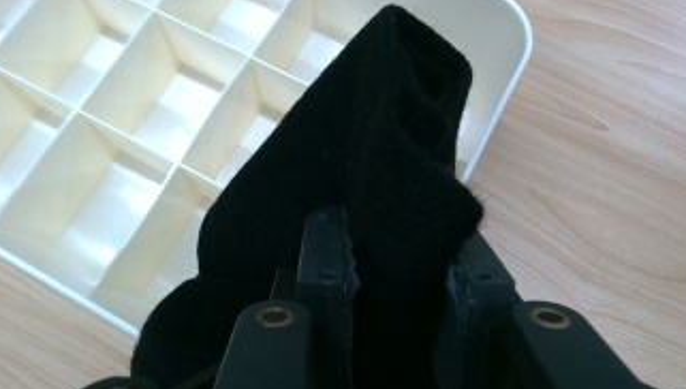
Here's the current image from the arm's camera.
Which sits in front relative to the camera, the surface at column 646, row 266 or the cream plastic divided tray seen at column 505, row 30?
the cream plastic divided tray seen at column 505, row 30
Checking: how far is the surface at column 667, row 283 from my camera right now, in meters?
0.246 meters
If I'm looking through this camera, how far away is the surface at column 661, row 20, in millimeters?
298 millimeters
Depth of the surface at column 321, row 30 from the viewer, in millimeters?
287 millimeters
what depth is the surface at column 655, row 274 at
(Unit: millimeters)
247 millimeters
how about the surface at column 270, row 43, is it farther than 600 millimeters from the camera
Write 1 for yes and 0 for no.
0
